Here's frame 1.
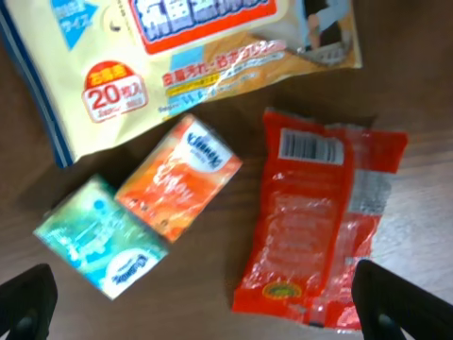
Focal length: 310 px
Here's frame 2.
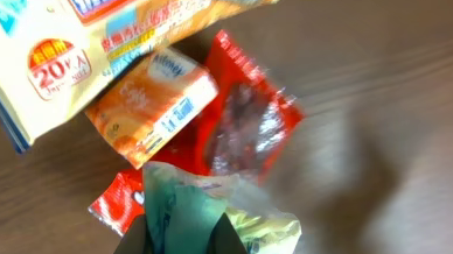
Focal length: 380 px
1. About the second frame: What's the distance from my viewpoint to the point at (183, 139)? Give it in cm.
26.3 centimetres or so.
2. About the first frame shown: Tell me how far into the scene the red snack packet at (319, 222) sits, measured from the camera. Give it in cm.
It's about 22.2 centimetres away.
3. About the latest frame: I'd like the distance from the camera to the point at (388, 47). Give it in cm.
36.8 centimetres or so.
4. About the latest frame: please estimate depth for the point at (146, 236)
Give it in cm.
Close to 8.0 centimetres.
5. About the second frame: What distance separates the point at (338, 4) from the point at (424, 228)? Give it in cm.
About 25.2 centimetres.
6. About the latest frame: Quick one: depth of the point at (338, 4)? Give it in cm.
Approximately 33.9 centimetres.
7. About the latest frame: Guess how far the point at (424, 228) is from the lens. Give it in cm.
I'd say 42.2 centimetres.
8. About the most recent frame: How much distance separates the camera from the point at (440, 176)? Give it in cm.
About 42.1 centimetres.
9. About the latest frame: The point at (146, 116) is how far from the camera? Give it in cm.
It's 23.5 centimetres away.
